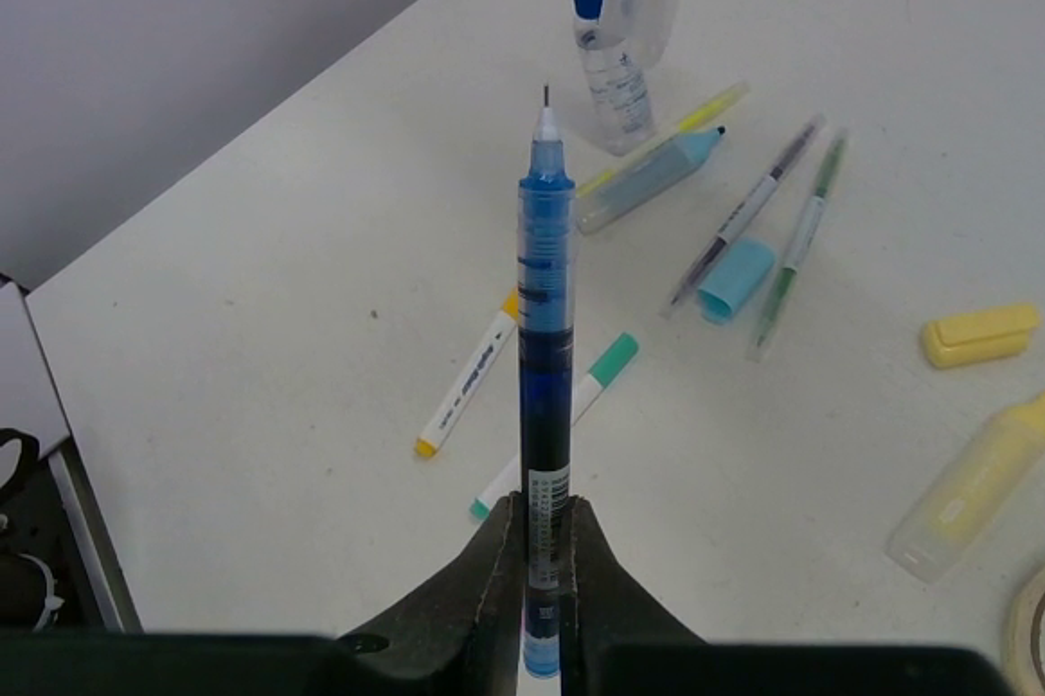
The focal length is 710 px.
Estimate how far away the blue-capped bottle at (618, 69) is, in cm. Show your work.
Real span ≈ 3.0 cm
Endpoints: (586, 79), (638, 64)
Span in pixels = sqrt((638 - 586)^2 + (79 - 64)^2) = 54 px
Distance from the camera = focal length * real span / span in pixels = 710 * 3.0 / 54 = 39.4 cm
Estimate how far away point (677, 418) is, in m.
0.353
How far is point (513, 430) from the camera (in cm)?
37.6
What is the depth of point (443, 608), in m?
0.088
